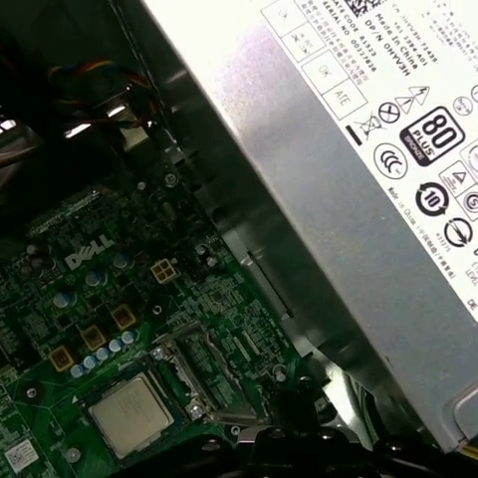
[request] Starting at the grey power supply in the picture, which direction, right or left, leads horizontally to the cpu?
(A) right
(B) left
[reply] (B) left
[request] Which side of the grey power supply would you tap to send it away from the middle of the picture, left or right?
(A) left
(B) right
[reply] (A) left
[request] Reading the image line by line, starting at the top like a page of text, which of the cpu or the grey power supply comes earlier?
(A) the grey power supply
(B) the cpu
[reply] (A) the grey power supply
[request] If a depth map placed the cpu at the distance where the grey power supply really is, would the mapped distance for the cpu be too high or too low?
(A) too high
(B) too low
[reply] (B) too low
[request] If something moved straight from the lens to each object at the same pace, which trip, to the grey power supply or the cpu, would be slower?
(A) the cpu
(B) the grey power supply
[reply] (A) the cpu
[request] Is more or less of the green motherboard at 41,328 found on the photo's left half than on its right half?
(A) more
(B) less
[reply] (A) more
